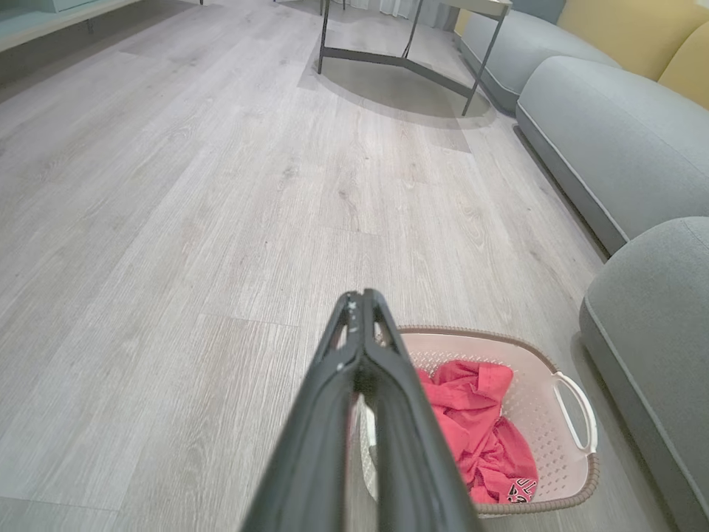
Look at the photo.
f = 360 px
<question>I'd like the distance from the camera to point column 483, row 150. Report lengths in cm. No need to be exact. Return JSON.</question>
<answer>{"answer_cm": 143}</answer>
<question>I'd like the distance from the camera to point column 185, row 204. Report lengths in cm. No need to be exact. Return JSON.</question>
<answer>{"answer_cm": 87}</answer>
<question>I'd like the distance from the camera to point column 474, row 106. Report lengths in cm. No need to be exact. Return JSON.</question>
<answer>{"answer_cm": 181}</answer>
